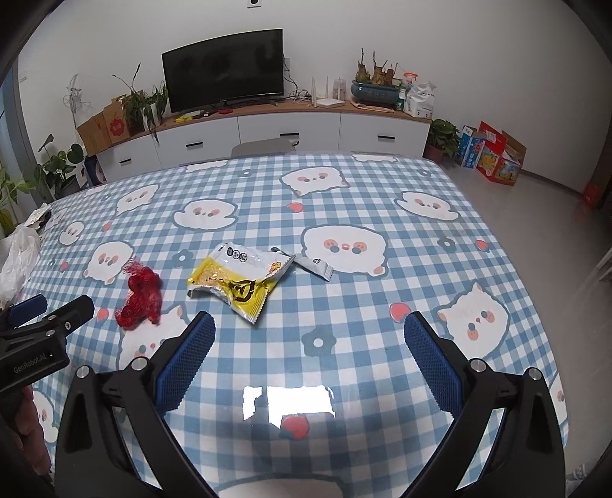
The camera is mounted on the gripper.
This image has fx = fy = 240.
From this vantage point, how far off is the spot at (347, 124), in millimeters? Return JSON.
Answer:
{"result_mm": 1176}
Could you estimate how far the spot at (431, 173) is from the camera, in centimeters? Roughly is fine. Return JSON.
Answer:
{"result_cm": 41}
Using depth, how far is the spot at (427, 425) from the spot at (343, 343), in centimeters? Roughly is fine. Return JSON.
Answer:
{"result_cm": 11}
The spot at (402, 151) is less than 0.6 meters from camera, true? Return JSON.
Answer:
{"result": false}
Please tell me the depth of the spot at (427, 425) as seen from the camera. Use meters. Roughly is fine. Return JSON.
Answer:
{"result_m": 0.14}
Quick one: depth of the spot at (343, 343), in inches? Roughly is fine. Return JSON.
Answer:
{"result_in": 8}
